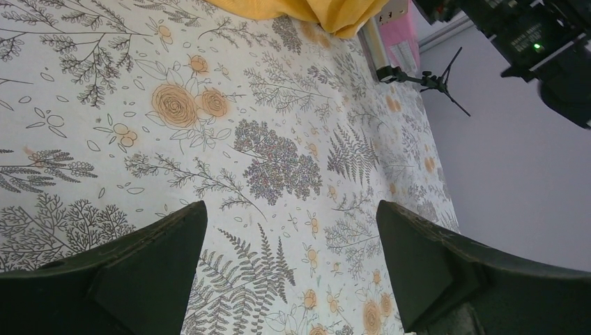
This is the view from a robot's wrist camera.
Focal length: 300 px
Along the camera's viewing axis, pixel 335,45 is 51.6 cm out.
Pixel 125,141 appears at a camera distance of 21.0 cm.
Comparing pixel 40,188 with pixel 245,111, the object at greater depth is pixel 245,111.
